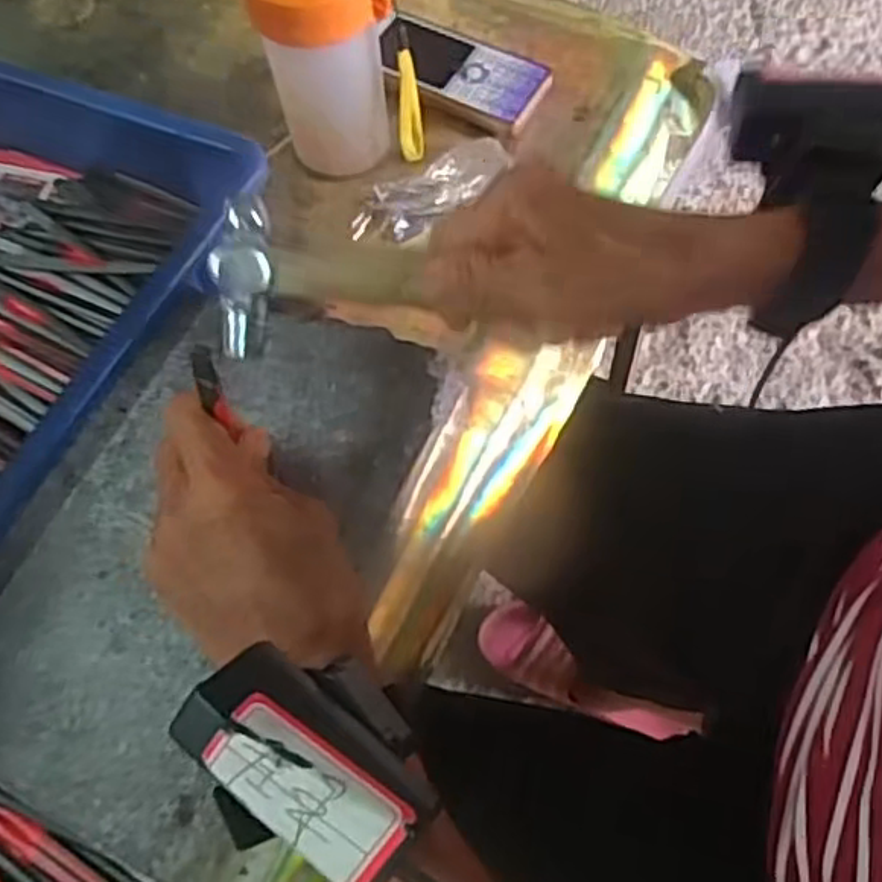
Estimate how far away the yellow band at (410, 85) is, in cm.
51.2
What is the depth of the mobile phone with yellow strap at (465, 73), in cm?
57.4
